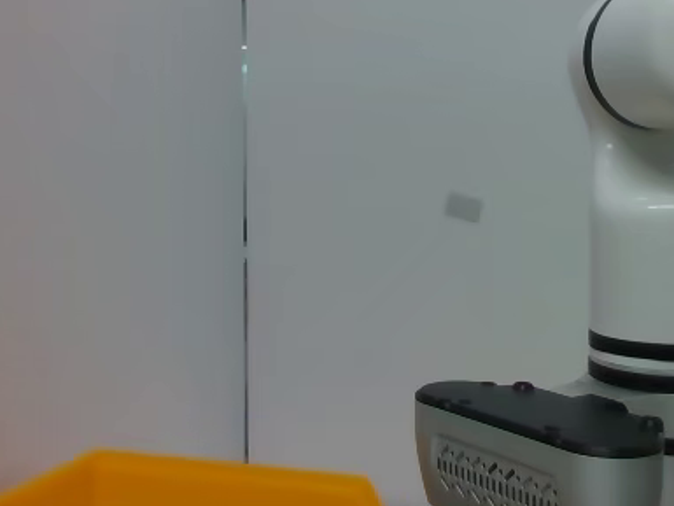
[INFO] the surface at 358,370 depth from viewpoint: 92.6 centimeters
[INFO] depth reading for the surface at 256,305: 95.2 centimeters
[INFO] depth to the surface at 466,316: 89.0 centimeters
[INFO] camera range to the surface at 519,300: 87.4 centimeters
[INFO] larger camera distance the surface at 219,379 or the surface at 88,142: the surface at 219,379
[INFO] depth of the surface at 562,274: 86.0 centimeters
